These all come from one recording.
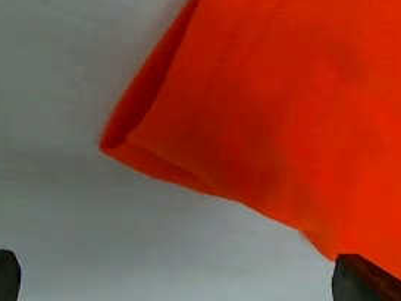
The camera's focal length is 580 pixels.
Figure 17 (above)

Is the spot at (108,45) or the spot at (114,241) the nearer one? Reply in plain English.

The spot at (108,45) is nearer.

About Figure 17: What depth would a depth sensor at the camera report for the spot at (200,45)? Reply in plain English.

161 millimeters.

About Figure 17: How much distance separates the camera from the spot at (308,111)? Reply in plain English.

178 millimeters.

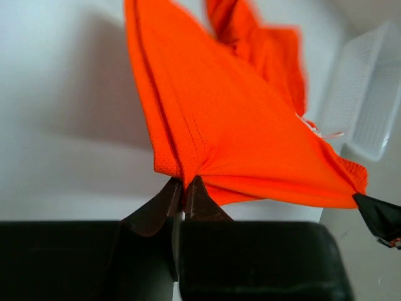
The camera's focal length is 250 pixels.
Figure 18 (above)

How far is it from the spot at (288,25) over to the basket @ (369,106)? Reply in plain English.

approx 485 millimeters

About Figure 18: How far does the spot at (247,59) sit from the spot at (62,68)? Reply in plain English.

Straight line: 292 millimeters.

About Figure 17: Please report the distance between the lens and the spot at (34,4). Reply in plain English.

149 millimeters.

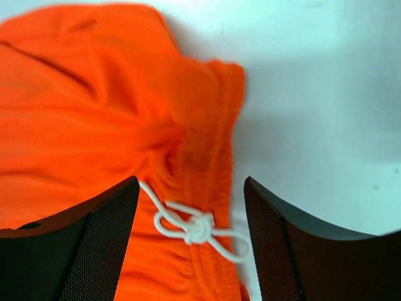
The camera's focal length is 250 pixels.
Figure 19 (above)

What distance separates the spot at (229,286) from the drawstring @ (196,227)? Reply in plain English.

About 90 millimeters, straight-line.

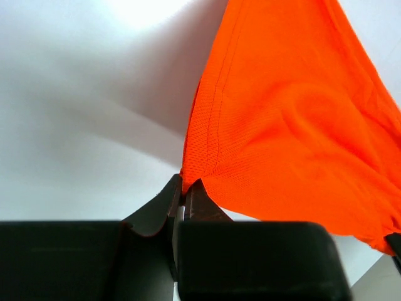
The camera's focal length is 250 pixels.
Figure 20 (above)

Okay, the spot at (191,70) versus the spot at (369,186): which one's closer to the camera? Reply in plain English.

Should be the spot at (191,70).

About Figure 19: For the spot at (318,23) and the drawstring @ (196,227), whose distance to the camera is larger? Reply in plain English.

My answer is the drawstring @ (196,227).

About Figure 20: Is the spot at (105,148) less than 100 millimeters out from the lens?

No

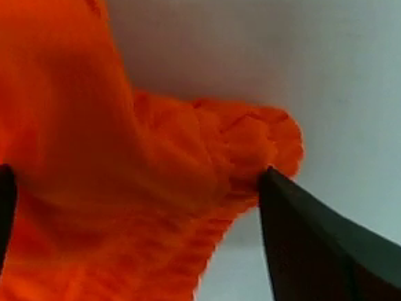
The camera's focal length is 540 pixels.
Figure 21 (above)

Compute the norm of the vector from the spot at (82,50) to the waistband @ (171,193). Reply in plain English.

It's about 45 millimeters.

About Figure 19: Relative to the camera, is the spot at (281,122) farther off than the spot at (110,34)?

Yes

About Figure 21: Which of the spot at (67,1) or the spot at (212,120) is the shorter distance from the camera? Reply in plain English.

That would be the spot at (67,1).

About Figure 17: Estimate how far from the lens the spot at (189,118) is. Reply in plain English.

About 169 millimeters from the camera.

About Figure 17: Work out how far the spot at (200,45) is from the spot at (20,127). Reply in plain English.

57 millimeters or so.

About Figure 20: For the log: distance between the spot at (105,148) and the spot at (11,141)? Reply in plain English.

Estimated: 82 millimeters.

